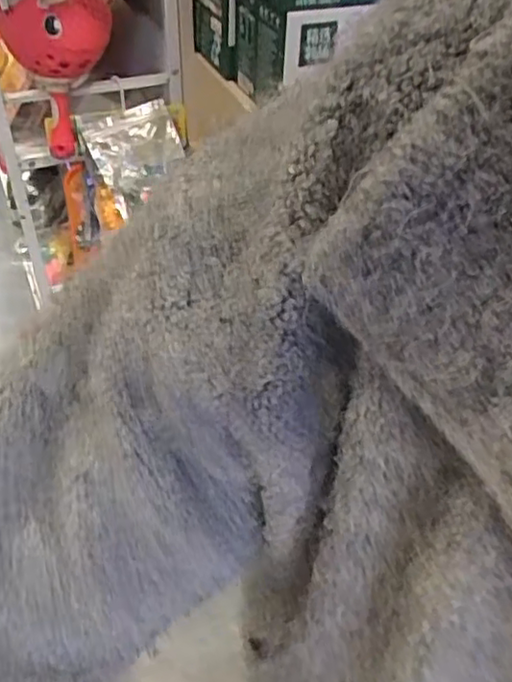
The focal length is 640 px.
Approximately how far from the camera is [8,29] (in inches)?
33.37

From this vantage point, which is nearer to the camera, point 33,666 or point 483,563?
point 483,563

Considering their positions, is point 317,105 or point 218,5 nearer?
point 317,105

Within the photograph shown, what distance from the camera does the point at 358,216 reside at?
19.5 cm

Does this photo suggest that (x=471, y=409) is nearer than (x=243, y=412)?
Yes

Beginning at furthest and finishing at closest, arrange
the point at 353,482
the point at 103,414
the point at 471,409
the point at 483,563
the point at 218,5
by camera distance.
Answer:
the point at 218,5 → the point at 103,414 → the point at 353,482 → the point at 483,563 → the point at 471,409

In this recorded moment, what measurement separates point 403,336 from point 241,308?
0.069 metres

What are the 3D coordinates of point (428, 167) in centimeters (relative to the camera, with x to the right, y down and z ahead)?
(5.0, -5.0, 18.2)

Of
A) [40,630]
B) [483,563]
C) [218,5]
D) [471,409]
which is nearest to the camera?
[471,409]

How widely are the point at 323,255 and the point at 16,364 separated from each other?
0.180 metres

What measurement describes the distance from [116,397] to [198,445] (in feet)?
0.132

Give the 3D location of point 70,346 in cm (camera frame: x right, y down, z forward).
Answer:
(-9.0, 0.3, 31.8)

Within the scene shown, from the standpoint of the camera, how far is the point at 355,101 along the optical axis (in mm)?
220

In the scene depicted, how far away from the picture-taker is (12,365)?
0.316 m

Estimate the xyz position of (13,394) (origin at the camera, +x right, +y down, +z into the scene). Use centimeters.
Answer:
(-11.5, 2.5, 31.2)

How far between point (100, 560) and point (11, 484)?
0.056 meters

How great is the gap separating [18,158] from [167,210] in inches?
33.36

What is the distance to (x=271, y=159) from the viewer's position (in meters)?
0.256

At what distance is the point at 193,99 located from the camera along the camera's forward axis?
1.005m

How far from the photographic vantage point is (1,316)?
180.5cm

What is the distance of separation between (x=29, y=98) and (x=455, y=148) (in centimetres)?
90.3

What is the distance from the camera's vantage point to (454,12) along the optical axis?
0.205m

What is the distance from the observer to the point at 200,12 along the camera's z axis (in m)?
0.912
